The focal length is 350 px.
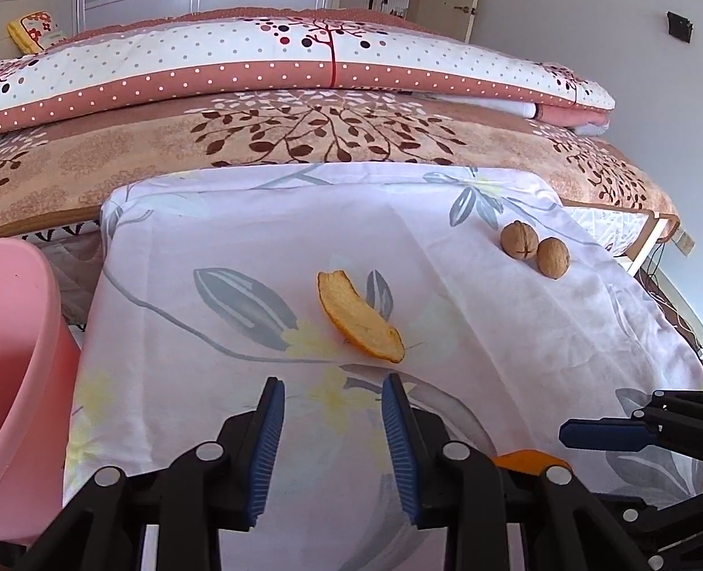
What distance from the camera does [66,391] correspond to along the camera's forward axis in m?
0.136

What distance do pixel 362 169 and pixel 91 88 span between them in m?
0.435

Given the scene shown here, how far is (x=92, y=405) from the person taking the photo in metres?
0.135

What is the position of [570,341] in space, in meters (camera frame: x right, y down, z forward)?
(0.169, 0.041, 0.230)

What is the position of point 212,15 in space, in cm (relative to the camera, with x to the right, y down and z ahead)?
(-54.8, -111.5, 103.3)

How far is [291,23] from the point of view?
1.464 ft

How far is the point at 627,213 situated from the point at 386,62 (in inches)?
23.60

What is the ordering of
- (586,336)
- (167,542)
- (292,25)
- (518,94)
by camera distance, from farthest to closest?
(518,94) > (292,25) > (586,336) > (167,542)

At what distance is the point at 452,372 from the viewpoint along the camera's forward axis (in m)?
0.197

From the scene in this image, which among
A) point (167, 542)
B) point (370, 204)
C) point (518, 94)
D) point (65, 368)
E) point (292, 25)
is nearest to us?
point (167, 542)

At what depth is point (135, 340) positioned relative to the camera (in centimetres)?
17.3

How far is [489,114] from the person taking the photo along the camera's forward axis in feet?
1.955

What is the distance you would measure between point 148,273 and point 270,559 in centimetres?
19.2

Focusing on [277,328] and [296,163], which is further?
[296,163]

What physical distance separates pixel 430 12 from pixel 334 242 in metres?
3.305

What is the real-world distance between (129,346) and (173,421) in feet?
0.183

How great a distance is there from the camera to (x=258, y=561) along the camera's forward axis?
10.9cm

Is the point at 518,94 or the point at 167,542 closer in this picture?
the point at 167,542

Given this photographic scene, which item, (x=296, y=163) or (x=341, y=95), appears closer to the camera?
(x=296, y=163)

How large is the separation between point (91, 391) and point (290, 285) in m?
0.141

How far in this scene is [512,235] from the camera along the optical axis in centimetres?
28.4

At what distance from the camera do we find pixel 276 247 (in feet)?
0.831

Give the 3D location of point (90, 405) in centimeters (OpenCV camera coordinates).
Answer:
(-13.2, 6.0, 13.4)
